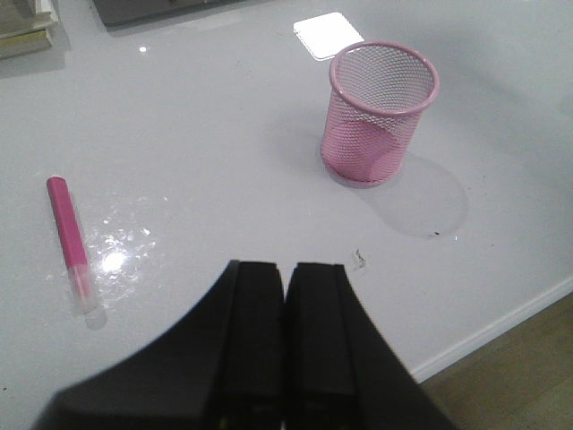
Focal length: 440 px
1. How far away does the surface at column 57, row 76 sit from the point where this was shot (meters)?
approximately 0.478 m
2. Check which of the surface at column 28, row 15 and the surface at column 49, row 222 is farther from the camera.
the surface at column 28, row 15
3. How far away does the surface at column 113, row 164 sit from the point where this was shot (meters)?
approximately 0.416 m
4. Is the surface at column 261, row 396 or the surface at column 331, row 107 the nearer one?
the surface at column 261, row 396
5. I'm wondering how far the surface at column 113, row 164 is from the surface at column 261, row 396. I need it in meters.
approximately 0.386 m
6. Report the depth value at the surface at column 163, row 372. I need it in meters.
approximately 0.070 m
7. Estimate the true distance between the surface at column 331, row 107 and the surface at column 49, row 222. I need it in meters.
approximately 0.260 m
